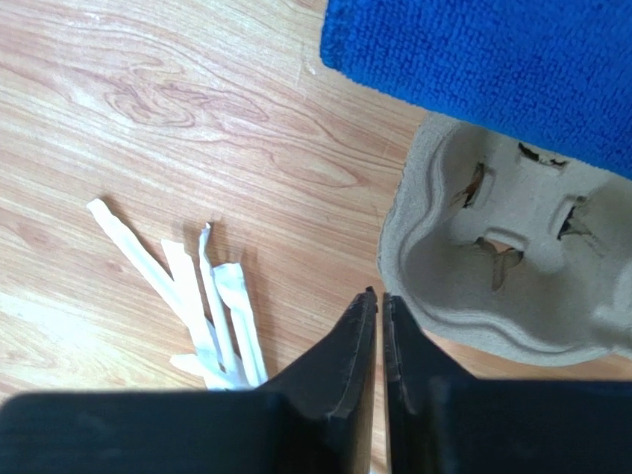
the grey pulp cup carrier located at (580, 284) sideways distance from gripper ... right 3 inches
